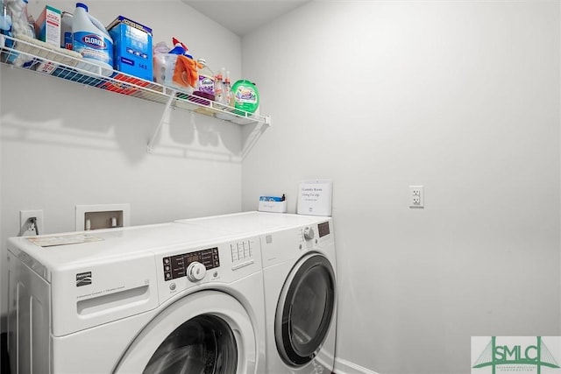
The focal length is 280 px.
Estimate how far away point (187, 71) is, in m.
1.39
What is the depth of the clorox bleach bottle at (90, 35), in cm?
112.2
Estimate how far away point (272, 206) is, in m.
1.97
